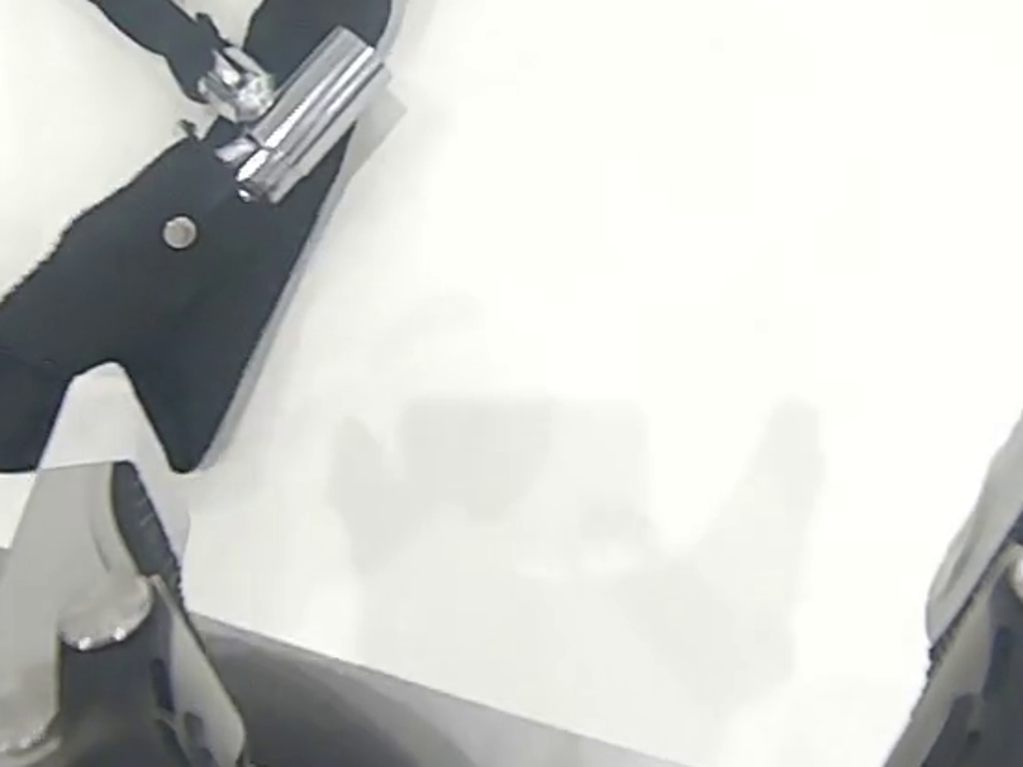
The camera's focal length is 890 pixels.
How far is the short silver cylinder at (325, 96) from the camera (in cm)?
21.5
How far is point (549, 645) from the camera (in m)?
0.244
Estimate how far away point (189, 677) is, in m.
0.085
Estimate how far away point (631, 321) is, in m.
0.244
